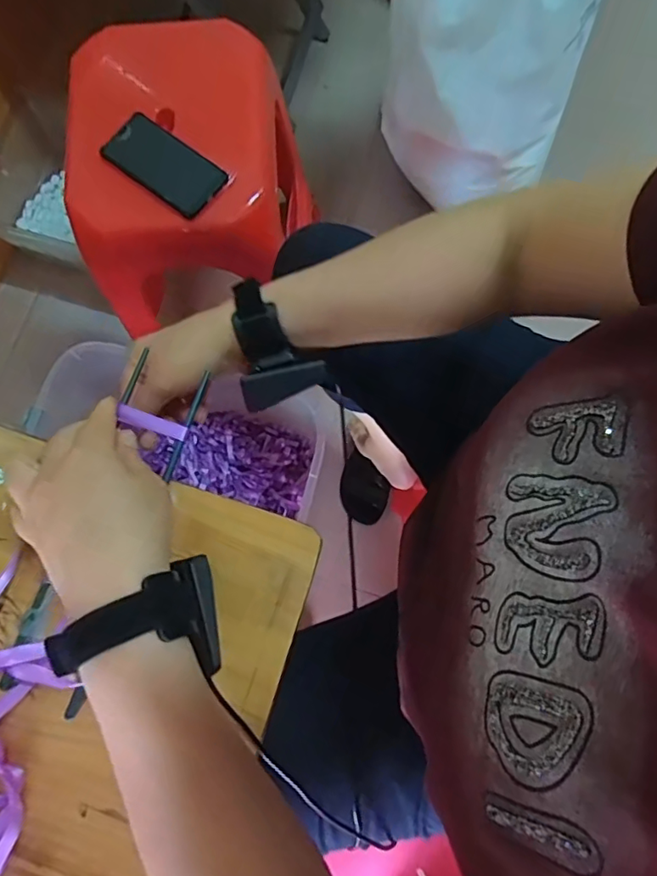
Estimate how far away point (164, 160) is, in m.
0.669
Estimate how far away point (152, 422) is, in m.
0.377
